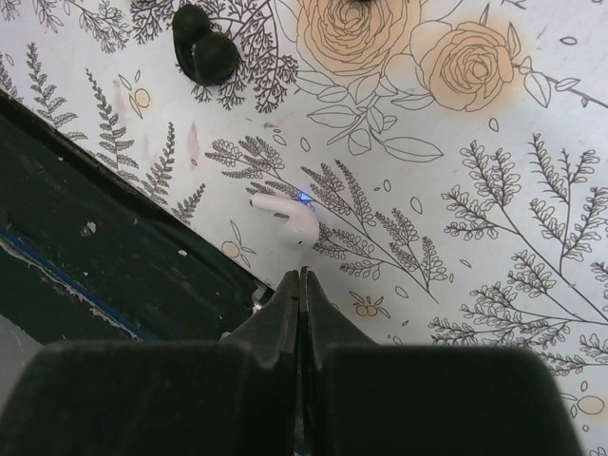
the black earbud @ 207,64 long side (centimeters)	3
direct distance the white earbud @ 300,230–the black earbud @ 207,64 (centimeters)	7
